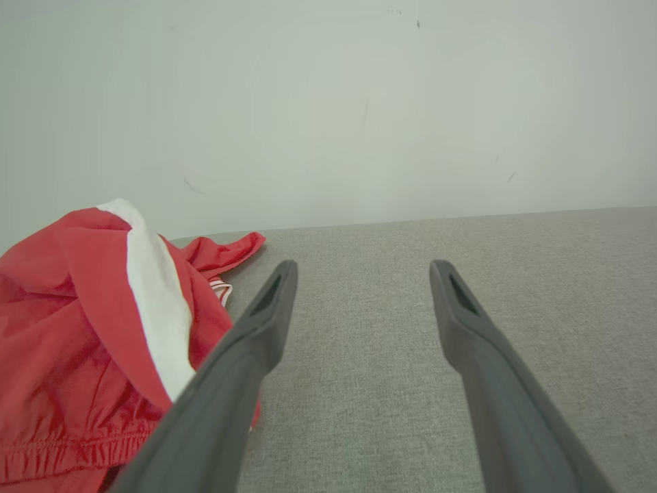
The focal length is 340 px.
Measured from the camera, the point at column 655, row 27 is forty-three centimetres away.
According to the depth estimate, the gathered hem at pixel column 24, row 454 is seventeen centimetres from the camera.
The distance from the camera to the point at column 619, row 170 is fifty-four centimetres.
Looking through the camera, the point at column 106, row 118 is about fifty-four centimetres away.
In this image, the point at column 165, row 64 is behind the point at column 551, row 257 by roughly eighteen centimetres.
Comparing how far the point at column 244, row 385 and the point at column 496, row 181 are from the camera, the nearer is the point at column 244, row 385.
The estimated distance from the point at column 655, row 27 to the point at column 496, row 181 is thirty-two centimetres.
